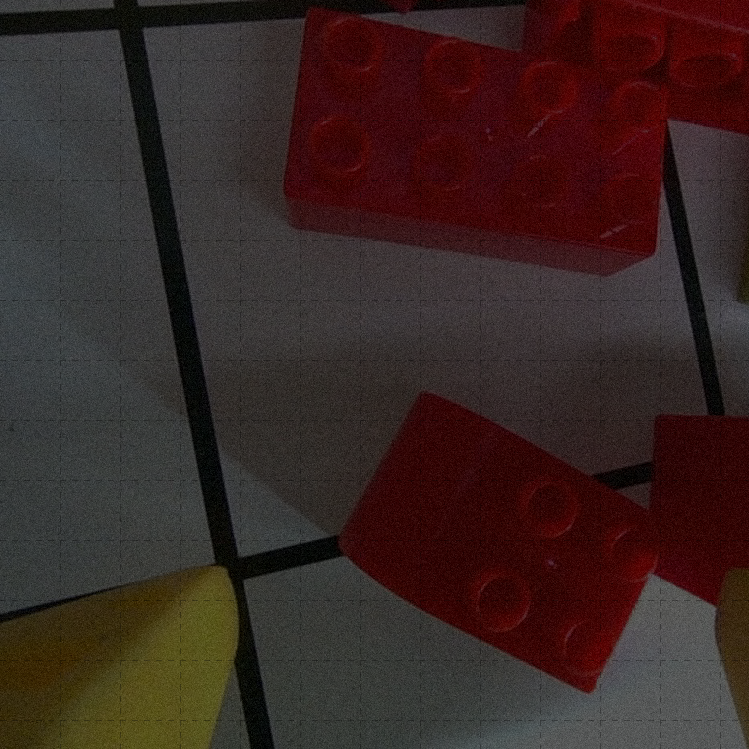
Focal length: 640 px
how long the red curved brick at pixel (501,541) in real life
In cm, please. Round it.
5 cm
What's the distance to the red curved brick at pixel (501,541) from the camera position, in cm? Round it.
10 cm
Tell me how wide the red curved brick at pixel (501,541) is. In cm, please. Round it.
3 cm
